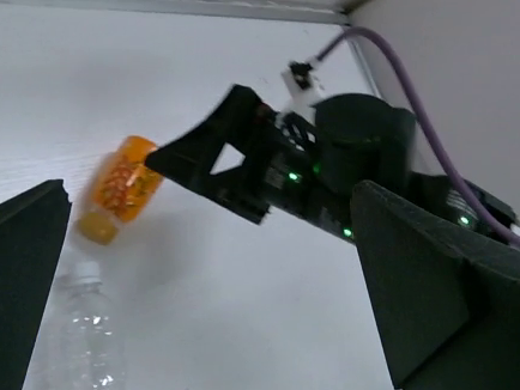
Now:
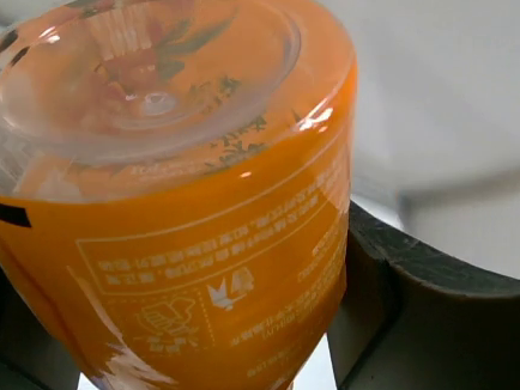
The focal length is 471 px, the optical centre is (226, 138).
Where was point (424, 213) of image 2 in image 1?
[371, 19]
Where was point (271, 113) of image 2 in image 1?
moved
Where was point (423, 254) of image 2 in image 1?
on the gripper
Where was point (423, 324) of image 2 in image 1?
on the gripper
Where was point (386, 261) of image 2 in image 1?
on the gripper
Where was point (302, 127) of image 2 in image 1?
moved
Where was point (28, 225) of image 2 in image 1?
on the gripper
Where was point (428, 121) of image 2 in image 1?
out of view
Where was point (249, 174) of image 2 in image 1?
moved
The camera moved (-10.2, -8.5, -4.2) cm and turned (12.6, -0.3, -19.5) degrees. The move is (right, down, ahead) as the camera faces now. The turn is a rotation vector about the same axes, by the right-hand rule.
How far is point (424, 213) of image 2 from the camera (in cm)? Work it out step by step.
Same point in image 1: (371, 19)
Lens distortion: small
Without the rotation = (371, 19) rotated by (-12.6, 0.3, 19.5) degrees = (384, 177)
Shift in x = 384 − 424 = -40 px
Pixels from centre = 384 − 226 = 158 px
Depth = (focal length × move right − pixels from centre × move ahead) / shift = (471 × (-10.2) − 158 × (-4.2)) / (-40) = (-4804.2 − (-663.6)) / (-40) = -4140.6 / (-40) = 103.5 cm
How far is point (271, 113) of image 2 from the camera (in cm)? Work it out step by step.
Same point in image 1: it moved, so can't triangulate
Depth ≈ 7.0 cm
